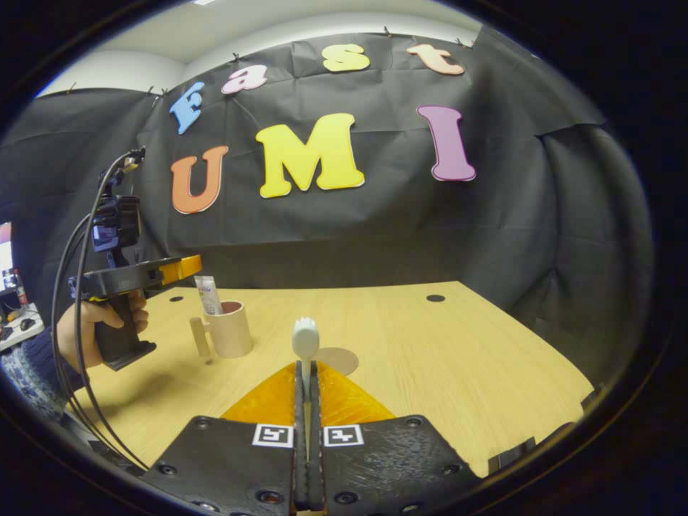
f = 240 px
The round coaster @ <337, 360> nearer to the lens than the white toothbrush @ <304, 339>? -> no
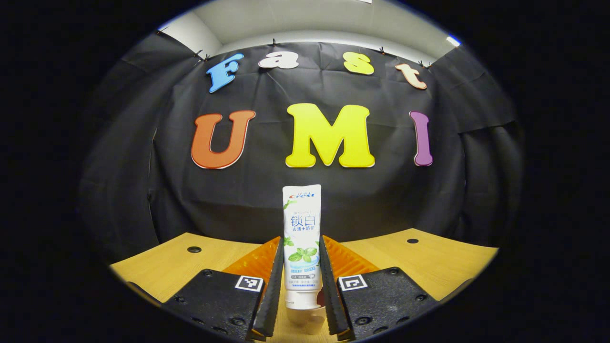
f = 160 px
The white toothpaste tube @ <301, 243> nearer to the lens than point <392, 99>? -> yes
